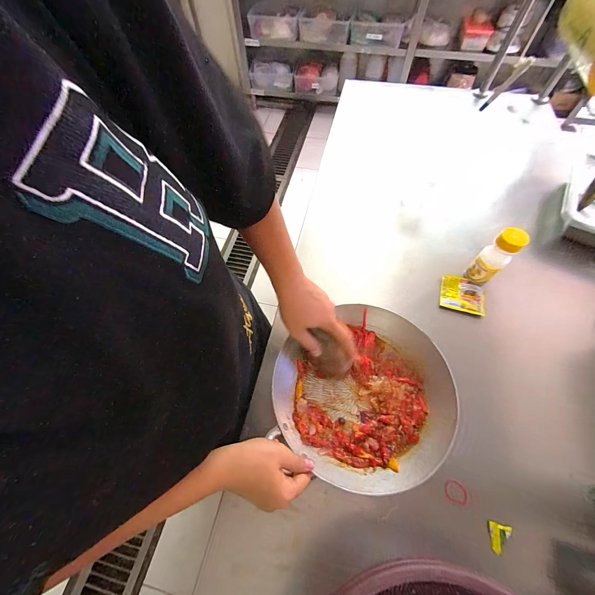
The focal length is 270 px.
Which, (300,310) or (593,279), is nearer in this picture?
(300,310)

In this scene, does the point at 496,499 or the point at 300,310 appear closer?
the point at 300,310

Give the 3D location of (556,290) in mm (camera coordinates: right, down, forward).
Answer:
(621, -16, 642)

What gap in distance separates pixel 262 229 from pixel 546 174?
0.872m

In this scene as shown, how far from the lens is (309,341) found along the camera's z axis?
0.418 m

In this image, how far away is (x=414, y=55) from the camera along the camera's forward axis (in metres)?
1.746

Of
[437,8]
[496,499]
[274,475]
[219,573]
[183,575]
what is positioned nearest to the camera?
[274,475]

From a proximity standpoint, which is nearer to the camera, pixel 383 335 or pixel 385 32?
pixel 383 335

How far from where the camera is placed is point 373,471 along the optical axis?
1.284ft

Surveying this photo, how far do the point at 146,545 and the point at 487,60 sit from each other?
306.8cm

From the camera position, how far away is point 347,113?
3.673 ft

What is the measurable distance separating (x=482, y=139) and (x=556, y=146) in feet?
0.811

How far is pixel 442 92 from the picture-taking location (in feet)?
3.102

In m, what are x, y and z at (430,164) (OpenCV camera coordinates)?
(0.550, -0.548, 1.107)

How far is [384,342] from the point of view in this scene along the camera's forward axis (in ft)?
1.667

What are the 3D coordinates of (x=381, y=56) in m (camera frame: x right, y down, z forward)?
(0.562, -1.607, 1.782)

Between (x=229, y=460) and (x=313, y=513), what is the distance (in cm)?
18.0

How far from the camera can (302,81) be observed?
77.61 inches

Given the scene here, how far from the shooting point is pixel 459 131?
994 mm

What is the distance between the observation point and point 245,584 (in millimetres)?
359

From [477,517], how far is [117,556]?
124.5cm

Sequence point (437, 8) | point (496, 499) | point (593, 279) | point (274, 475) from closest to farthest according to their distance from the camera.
point (274, 475), point (496, 499), point (593, 279), point (437, 8)

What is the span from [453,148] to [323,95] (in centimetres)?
142.8
